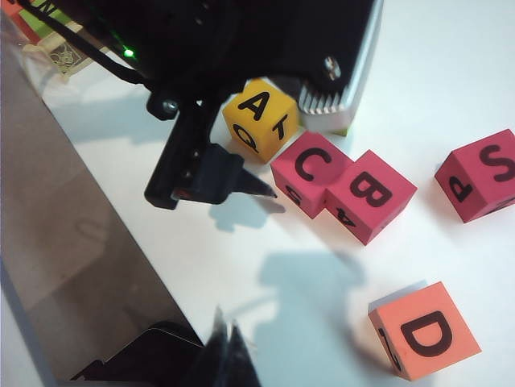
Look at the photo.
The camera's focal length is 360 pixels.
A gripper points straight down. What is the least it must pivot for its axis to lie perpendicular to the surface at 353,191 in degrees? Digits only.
0
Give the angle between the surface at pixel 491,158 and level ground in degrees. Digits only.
1
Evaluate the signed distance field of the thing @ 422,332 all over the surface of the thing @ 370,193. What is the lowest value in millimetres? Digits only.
49
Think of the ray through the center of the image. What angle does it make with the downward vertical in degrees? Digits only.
23
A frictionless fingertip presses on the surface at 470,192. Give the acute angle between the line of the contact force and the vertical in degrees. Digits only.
89
